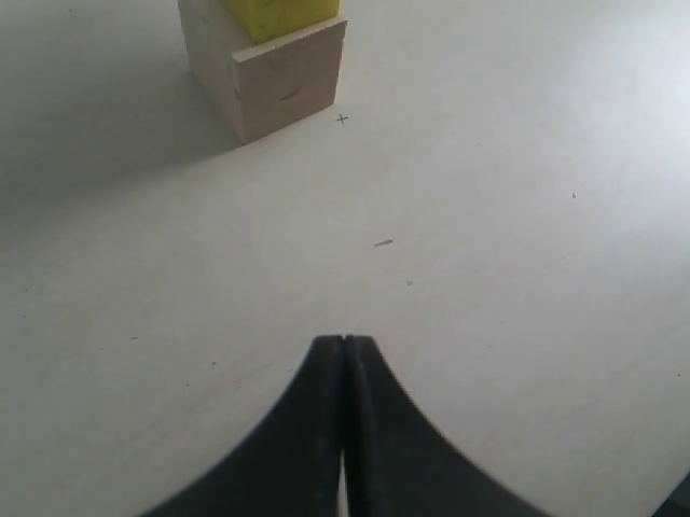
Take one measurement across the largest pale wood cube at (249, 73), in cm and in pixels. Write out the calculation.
Physical size: about 10.4 cm
Opposite edges: (190, 65), (336, 86)
Size in the image = sqrt((336 - 190)^2 + (86 - 65)^2) = 148 px
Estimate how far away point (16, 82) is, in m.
0.379
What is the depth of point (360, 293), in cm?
33.4
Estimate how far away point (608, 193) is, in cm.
39.2
